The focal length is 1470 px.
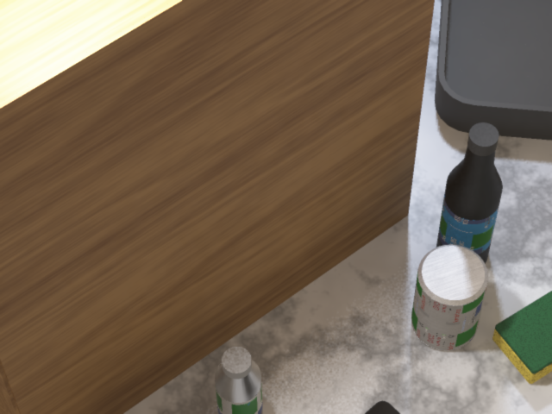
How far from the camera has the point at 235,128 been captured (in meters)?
1.31

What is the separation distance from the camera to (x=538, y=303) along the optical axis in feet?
5.28

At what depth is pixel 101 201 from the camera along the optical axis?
125.0 centimetres

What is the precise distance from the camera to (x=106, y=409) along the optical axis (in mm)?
1541

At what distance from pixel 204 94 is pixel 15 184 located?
18.7 cm

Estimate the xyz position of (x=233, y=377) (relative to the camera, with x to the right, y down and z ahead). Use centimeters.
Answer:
(-4.3, 17.1, 147.2)

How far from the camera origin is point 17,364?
53.19 inches

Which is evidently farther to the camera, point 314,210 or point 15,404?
point 314,210

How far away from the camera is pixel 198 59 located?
119.8 cm

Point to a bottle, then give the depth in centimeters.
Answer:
(473, 195), 153.8 centimeters

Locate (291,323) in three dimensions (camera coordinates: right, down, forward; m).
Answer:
(0.018, 0.129, 1.633)

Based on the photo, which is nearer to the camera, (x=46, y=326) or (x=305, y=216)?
(x=46, y=326)

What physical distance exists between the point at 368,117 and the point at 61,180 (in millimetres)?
392

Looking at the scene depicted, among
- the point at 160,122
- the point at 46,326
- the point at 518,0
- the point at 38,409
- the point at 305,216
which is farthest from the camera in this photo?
the point at 518,0

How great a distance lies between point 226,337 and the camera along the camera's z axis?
161.3 cm

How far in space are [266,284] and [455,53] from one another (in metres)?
0.44

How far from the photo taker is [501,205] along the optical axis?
1.71 m

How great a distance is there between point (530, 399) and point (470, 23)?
20.53 inches
